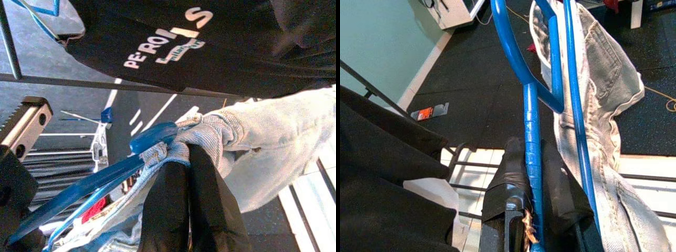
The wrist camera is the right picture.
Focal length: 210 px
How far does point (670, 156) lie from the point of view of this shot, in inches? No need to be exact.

31 in

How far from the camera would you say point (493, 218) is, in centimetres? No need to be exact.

6 cm

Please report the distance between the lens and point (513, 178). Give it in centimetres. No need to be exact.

7 cm

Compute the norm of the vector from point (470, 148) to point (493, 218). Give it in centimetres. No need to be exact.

108 cm

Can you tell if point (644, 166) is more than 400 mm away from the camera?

Yes

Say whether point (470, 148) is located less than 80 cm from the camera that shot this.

No

